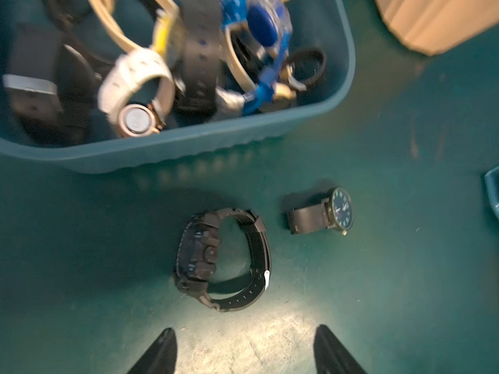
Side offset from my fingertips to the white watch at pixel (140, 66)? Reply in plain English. 5.9 cm left to line up with the white watch at pixel (140, 66).
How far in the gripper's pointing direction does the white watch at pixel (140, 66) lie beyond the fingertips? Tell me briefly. 7.6 cm.
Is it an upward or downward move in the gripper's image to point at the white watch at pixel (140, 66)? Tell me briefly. In the picture, up.
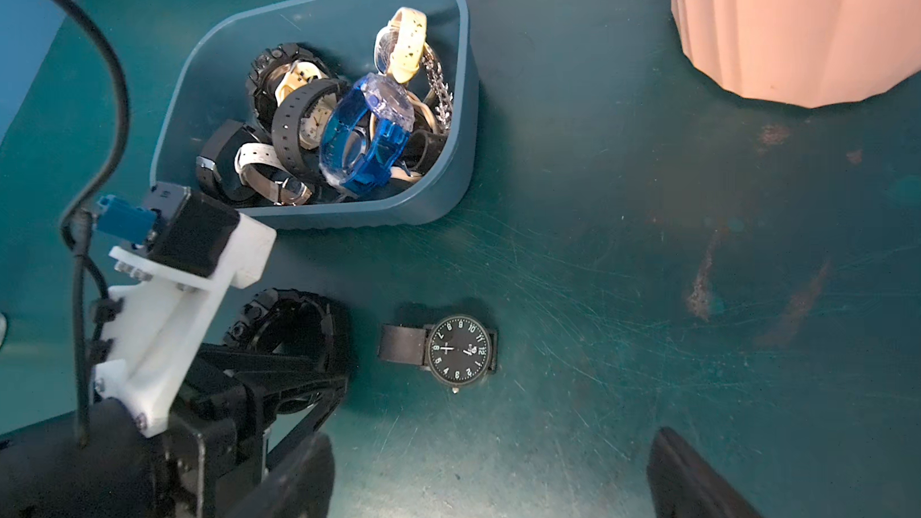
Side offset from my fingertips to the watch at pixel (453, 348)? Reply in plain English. 1.8 cm left to line up with the watch at pixel (453, 348).
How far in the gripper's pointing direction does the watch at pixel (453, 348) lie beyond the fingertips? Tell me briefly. 12.2 cm.
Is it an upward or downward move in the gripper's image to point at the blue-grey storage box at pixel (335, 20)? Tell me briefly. In the picture, up.
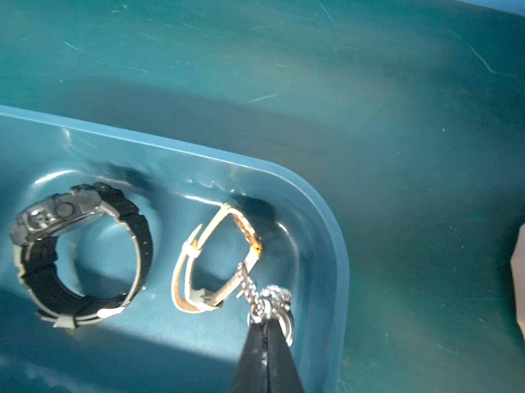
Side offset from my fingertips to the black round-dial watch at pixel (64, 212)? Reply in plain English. 11.0 cm left to line up with the black round-dial watch.
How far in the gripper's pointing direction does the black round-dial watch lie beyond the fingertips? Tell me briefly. 5.5 cm.
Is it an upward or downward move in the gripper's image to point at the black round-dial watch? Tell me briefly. In the picture, up.
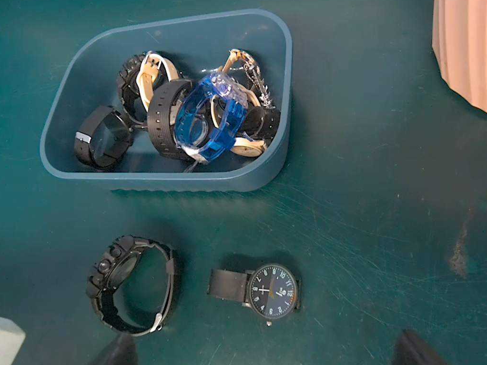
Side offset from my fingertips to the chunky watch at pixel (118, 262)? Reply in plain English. 11.6 cm left to line up with the chunky watch at pixel (118, 262).
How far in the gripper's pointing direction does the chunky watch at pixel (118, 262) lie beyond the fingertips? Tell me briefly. 14.7 cm.
